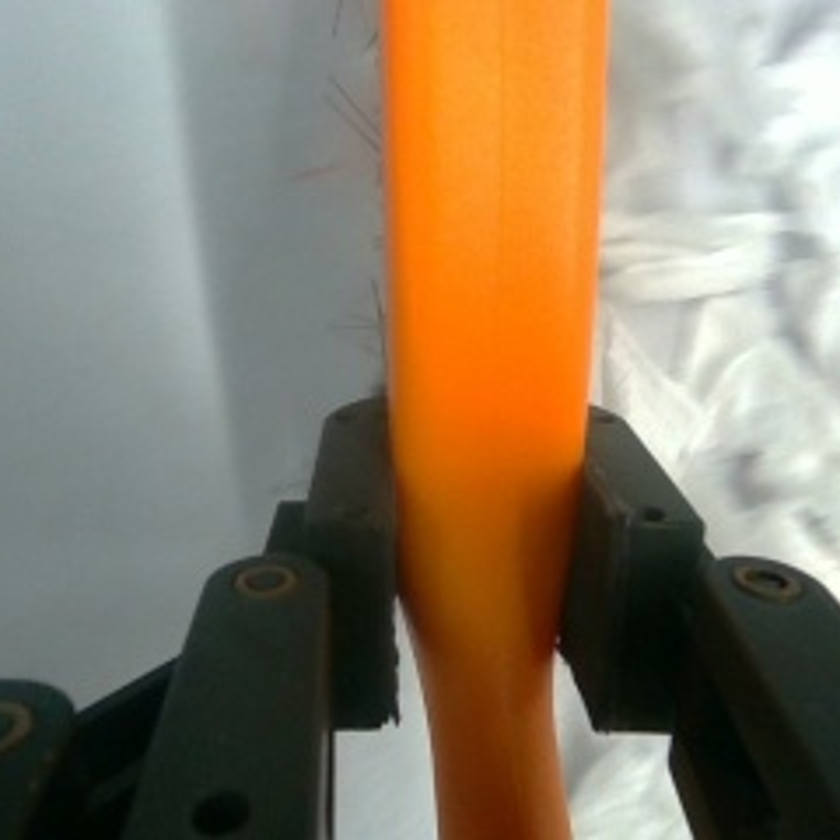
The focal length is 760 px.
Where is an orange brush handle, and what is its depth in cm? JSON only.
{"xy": [491, 78], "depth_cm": 7.3}
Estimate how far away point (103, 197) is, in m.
0.142
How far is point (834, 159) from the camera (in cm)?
16.4
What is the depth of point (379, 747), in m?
0.158
